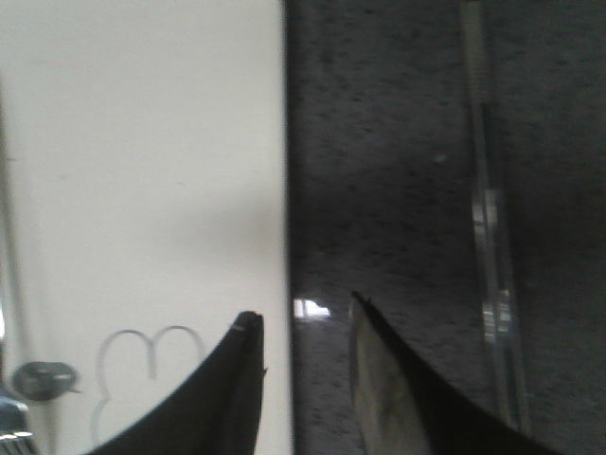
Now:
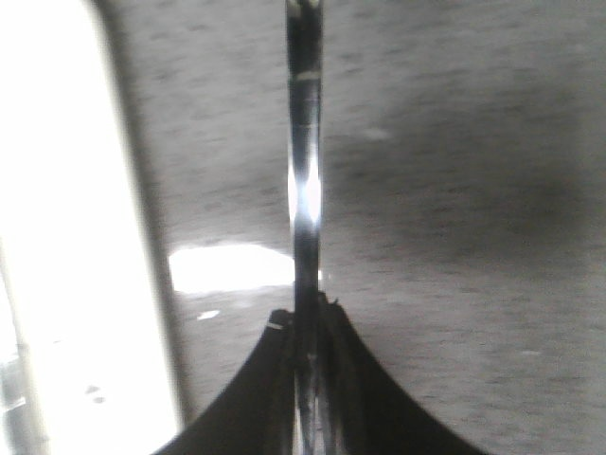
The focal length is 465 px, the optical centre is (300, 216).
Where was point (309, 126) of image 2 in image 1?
moved
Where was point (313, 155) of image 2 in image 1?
moved
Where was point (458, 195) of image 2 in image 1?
out of view
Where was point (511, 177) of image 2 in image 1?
out of view
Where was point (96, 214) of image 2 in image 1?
[249, 195]
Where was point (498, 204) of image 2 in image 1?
out of view
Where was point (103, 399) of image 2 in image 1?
hidden
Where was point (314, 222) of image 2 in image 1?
moved
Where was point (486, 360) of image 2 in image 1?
out of view
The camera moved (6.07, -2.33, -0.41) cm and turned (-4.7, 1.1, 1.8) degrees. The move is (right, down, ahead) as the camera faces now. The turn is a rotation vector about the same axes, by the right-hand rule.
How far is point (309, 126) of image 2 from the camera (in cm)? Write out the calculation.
In image 1: it moved, so can't triangulate
Depth ≈ 8.4 cm
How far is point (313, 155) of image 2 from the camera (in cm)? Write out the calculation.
In image 1: it moved, so can't triangulate
Depth ≈ 8.7 cm
